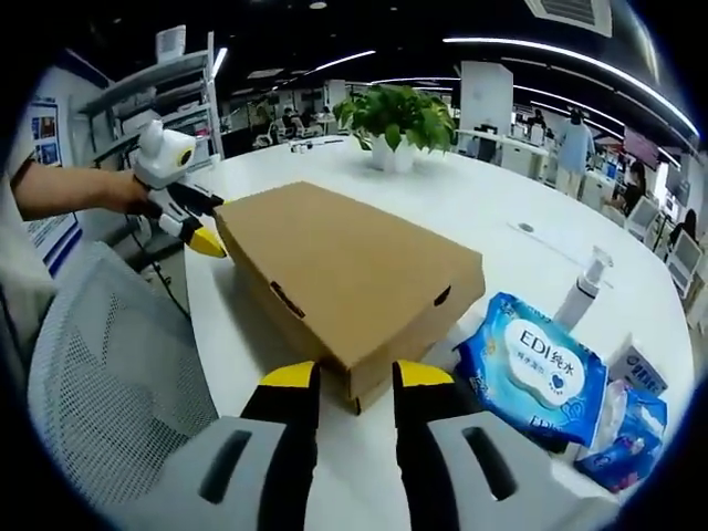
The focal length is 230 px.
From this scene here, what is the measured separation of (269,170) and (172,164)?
0.691 metres

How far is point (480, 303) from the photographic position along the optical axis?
0.842 feet

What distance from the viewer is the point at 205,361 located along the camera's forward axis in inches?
7.95

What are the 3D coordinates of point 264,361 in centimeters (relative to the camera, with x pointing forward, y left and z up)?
(20.9, 9.1, -10.1)

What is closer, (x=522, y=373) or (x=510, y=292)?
(x=522, y=373)

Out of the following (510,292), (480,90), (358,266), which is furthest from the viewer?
(480,90)

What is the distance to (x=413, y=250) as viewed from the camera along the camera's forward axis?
0.172 metres

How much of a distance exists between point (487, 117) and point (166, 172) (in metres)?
5.868

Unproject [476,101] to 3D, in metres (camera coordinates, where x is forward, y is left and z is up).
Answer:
(3.888, -2.785, 3.699)

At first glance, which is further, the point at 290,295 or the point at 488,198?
the point at 488,198

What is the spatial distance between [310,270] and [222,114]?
22.761ft

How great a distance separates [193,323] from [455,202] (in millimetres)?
559

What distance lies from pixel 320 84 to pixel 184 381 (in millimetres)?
7146

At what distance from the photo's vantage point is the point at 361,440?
0.481 ft

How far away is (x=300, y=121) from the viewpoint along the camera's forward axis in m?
4.984

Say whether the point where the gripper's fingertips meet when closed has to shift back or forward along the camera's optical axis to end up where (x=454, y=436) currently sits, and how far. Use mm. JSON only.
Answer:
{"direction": "back", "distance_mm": 77}

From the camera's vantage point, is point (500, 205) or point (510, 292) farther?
point (500, 205)

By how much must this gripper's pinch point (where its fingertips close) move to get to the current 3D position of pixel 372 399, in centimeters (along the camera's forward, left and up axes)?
(4.8, -0.3, -6.4)

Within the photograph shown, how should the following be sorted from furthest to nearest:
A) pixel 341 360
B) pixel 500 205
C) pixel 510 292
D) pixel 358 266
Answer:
pixel 500 205 > pixel 510 292 > pixel 358 266 > pixel 341 360

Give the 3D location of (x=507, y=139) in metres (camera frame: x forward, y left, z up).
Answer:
(2.451, -2.149, 1.725)

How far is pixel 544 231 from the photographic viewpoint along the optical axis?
0.395 metres

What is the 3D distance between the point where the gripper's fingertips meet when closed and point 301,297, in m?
0.056

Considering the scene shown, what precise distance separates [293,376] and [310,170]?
2.548ft

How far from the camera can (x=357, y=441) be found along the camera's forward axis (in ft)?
0.478

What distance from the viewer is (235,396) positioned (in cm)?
17.4

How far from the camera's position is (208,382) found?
0.596 feet

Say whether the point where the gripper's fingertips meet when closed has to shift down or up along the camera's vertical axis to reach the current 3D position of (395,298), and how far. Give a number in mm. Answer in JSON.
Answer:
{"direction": "up", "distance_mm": 34}
